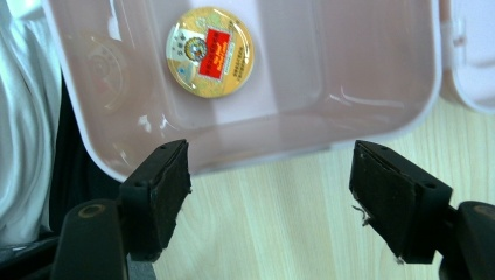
The width of the gold medallion @ (210, 51) is 6.8 centimeters.
By my estimate, the gold medallion @ (210, 51) is 19.9 centimeters from the camera.
